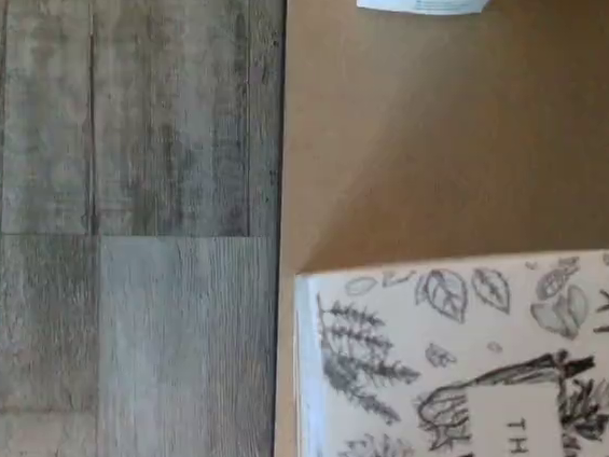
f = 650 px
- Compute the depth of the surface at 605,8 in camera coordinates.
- Estimated at 30.6 cm.
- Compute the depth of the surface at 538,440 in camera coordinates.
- Estimated at 11.0 cm.
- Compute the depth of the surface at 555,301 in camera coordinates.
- Estimated at 11.4 cm.
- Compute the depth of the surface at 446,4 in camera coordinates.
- Estimated at 29.0 cm.
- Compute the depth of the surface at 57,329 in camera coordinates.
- Estimated at 35.6 cm.
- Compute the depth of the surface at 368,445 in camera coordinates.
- Estimated at 11.0 cm.
